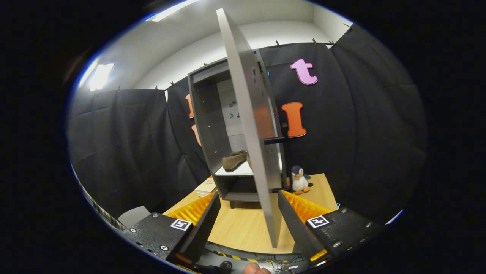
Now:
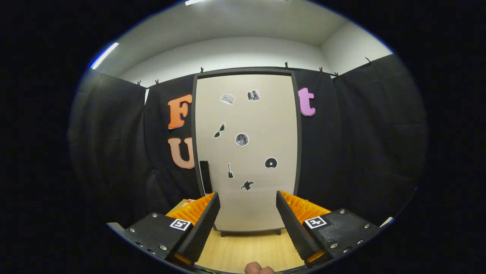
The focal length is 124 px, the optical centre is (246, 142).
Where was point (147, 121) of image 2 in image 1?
[172, 116]
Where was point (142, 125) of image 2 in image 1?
[168, 120]
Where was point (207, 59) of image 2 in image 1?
[207, 54]
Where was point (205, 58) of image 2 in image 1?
[206, 53]
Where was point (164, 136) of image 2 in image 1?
[188, 124]
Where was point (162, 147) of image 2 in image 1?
[188, 134]
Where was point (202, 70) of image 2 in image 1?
[207, 63]
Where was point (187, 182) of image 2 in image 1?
hidden
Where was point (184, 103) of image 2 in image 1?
hidden
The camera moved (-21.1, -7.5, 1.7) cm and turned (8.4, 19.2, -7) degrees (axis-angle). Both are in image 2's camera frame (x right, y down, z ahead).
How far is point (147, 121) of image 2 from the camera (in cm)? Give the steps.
In image 1: (172, 116)
Lens distortion: too large to triangulate
Depth by eye ~ 86.7 cm
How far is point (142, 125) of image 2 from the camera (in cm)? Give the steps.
In image 1: (168, 120)
Lens distortion: too large to triangulate
Depth by eye ~ 85.0 cm
